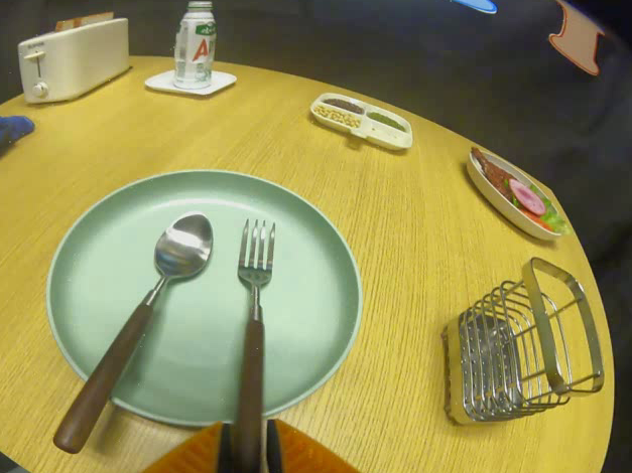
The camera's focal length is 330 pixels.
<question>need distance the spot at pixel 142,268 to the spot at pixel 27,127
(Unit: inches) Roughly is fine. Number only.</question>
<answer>14</answer>
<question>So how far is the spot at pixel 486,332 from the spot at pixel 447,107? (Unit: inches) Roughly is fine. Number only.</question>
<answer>23</answer>
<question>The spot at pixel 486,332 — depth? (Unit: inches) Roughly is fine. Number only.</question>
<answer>8</answer>
